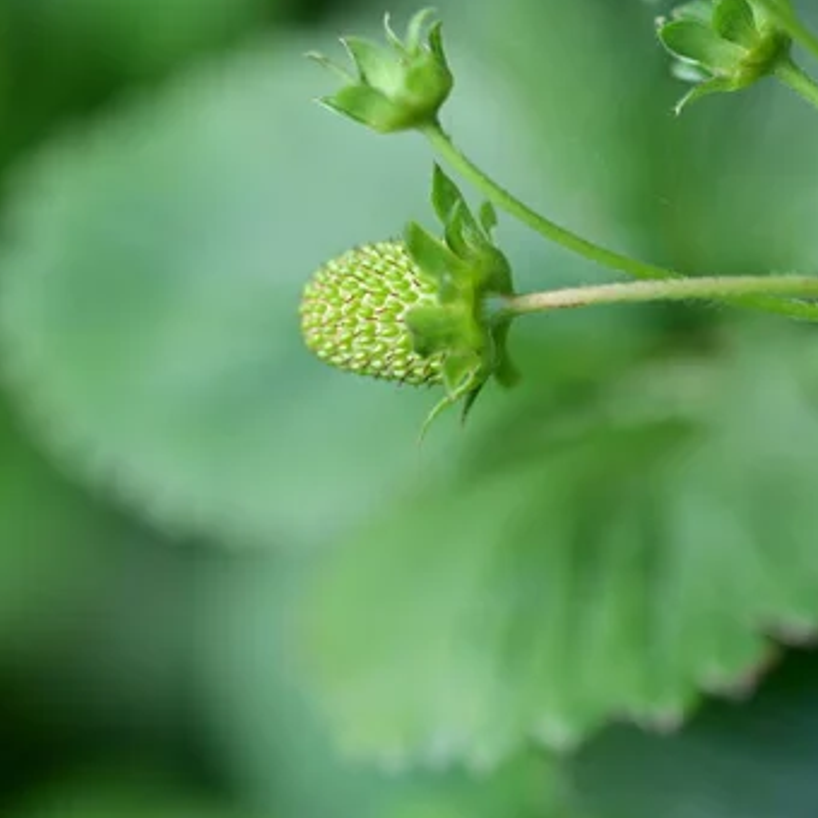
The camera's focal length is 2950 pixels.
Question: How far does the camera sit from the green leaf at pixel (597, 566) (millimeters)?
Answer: Approx. 355 mm.

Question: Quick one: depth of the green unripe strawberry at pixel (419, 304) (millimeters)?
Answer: Approx. 270 mm.

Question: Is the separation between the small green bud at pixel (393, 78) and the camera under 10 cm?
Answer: No.

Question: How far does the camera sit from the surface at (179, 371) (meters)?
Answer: Approx. 0.429 m.

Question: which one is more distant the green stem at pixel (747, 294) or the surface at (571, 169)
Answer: The surface at (571, 169).

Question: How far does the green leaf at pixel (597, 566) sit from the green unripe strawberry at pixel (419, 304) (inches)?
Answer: Approx. 3.6 in.

